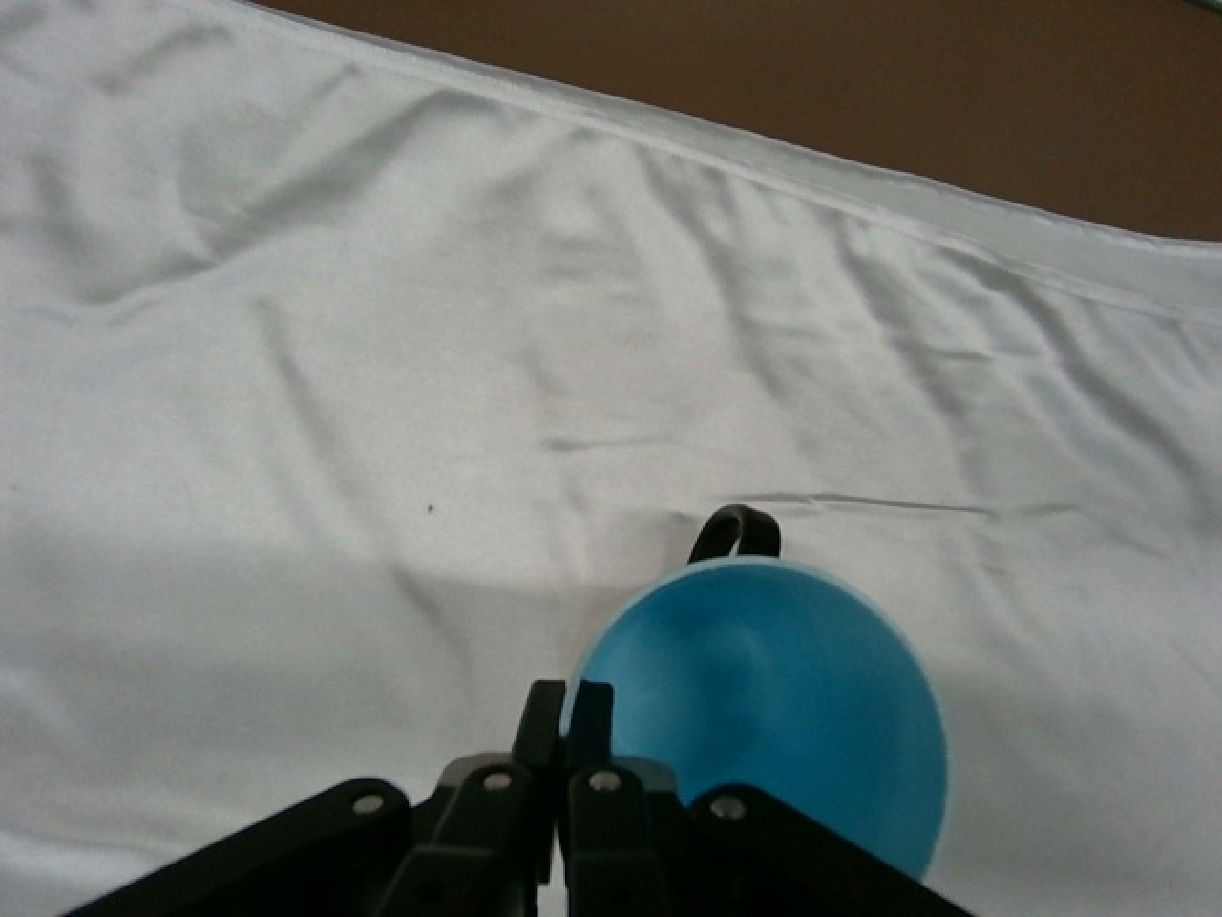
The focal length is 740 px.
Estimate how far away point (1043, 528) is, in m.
0.370
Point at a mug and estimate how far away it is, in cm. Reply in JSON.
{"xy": [753, 669], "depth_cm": 20.3}
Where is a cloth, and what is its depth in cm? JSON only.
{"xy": [401, 344], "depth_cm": 31.9}
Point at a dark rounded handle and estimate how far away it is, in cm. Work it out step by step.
Pixel: (745, 526)
Edges: (697, 535), (777, 529)
Apparent size = sqrt((777 - 697)^2 + (535 - 529)^2) = 80 px
Actual size ≈ 3.3 cm
Depth = focal length * actual size / apparent size = 740 * 3.3 / 80 = 30.5 cm
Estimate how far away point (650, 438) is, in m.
0.336
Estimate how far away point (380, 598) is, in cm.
30.8
